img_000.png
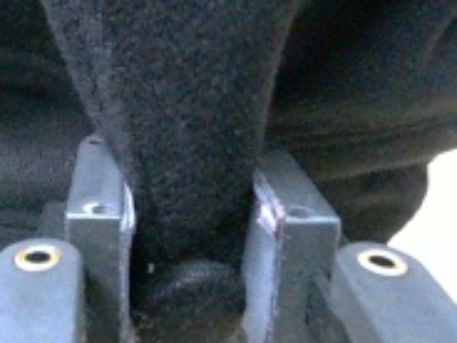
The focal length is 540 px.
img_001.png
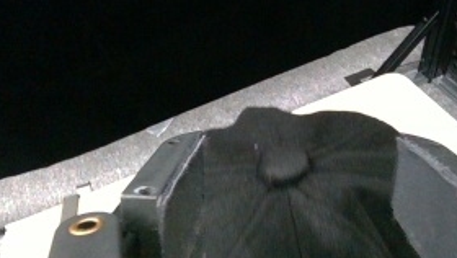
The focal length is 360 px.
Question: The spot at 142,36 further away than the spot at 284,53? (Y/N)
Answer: N

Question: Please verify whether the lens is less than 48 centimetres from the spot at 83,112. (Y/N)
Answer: N

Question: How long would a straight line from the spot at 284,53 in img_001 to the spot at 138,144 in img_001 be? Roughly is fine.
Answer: About 65 centimetres, straight-line.

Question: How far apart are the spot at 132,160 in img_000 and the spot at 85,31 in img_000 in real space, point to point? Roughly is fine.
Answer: It comes to 2 centimetres.

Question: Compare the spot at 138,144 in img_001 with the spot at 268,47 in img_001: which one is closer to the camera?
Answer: The spot at 268,47 in img_001 is nearer.

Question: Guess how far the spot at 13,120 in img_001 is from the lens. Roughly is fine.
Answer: I'd estimate 106 centimetres.

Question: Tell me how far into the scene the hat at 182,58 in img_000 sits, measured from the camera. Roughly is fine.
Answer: 7 centimetres, roughly.

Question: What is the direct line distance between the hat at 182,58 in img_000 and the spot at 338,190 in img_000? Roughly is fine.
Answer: Best guess: 8 centimetres.

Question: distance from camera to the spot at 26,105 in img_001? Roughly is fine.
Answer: The camera is 104 centimetres from the spot at 26,105 in img_001.

